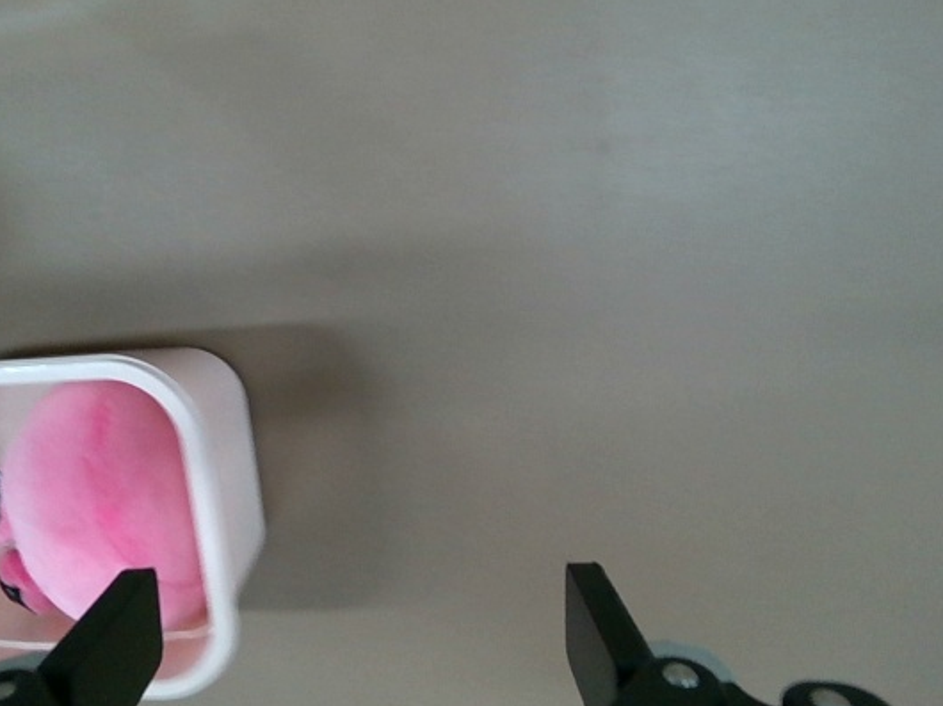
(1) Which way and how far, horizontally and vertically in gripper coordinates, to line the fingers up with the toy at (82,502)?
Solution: left 19.6 cm, down 8.4 cm
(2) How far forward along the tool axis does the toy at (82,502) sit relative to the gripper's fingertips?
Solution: about 26.9 cm
